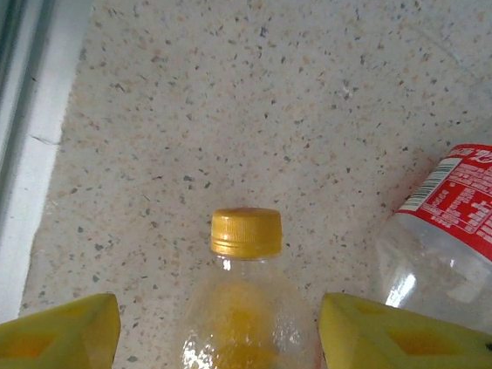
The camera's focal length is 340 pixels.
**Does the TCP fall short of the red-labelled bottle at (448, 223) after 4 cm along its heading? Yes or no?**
Yes.

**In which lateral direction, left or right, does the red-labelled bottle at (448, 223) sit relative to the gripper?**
Right.

